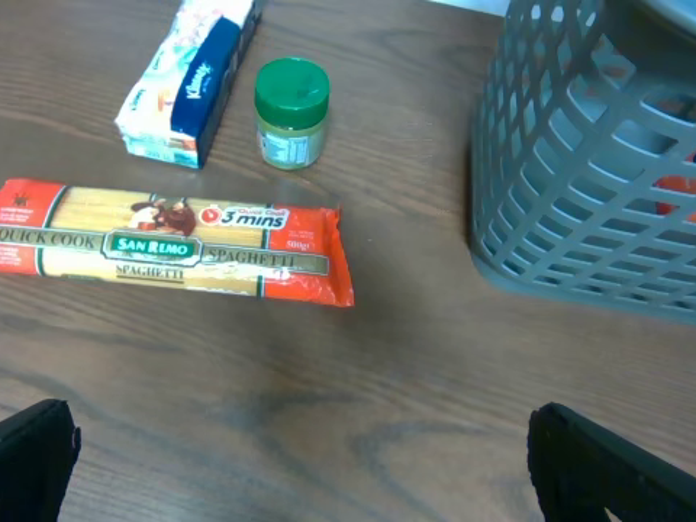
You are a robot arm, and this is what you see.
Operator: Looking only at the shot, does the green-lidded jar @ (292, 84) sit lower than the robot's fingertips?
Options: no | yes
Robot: no
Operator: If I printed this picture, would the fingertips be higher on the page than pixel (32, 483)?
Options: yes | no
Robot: yes
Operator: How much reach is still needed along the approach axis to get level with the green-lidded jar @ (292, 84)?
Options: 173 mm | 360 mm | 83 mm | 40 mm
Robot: 360 mm
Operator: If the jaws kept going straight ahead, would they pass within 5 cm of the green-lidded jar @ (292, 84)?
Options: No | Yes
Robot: Yes
